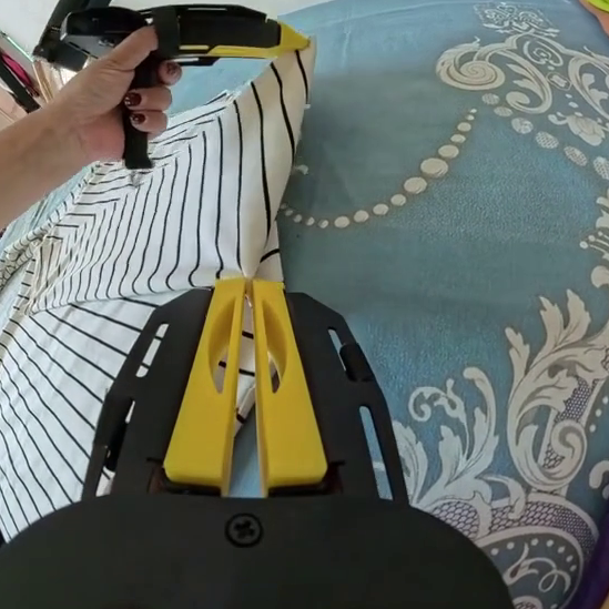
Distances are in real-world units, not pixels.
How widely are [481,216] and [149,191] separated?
432 millimetres

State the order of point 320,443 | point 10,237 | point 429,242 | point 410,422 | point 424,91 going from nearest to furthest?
point 320,443
point 410,422
point 429,242
point 424,91
point 10,237

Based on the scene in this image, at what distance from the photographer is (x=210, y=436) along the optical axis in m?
0.07

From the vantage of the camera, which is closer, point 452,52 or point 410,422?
point 410,422

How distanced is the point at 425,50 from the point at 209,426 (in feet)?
1.59

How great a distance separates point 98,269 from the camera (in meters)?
0.38

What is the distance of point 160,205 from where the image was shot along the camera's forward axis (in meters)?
0.38

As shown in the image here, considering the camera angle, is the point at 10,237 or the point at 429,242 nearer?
the point at 429,242

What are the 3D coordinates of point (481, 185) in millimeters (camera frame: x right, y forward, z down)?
(148, 226, -93)

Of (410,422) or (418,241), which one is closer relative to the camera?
(410,422)

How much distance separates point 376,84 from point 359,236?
0.23 m

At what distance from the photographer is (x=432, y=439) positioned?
0.563 feet

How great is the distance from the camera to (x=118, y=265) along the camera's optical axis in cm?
36.0

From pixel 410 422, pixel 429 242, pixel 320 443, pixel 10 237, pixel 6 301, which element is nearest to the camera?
pixel 320 443

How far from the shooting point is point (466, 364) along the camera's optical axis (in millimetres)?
182

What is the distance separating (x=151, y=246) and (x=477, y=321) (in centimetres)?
34.7

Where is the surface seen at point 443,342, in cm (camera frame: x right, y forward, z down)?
(9.0, 19.4, 2.4)

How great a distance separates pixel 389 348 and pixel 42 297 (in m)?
0.57

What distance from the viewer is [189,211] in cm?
33.4

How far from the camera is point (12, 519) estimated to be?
0.766ft

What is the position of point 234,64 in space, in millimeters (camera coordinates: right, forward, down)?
(-126, 526, -502)

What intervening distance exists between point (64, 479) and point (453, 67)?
25.82 inches

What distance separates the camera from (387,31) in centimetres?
37.4
